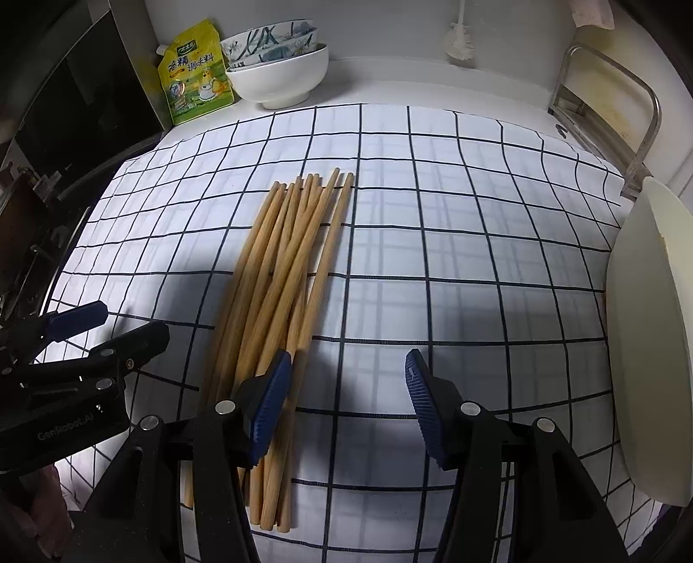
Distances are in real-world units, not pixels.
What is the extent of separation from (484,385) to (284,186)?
0.20m

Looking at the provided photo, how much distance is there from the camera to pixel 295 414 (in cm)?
12.6

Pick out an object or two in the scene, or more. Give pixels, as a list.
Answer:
- pale plate [646,347]
- yellow pouch [195,78]

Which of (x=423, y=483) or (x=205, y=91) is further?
(x=205, y=91)

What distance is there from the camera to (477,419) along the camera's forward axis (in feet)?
0.23

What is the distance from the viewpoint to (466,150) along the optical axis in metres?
0.21

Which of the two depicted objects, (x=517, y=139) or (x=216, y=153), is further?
(x=216, y=153)

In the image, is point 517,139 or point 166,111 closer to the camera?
point 517,139

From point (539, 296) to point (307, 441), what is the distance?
0.545 ft

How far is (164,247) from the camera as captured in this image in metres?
0.19

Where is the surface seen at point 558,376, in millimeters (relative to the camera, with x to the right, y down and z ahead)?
(129, 49, 119)

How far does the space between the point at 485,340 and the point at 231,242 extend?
0.18 m

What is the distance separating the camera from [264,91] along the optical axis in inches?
9.40

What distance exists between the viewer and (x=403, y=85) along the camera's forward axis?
30.0 centimetres

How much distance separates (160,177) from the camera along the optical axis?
24.0 centimetres

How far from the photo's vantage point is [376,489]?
10.6 centimetres

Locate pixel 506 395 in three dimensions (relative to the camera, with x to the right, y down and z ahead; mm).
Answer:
(87, 55, 120)

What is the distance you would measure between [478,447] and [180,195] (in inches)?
11.59
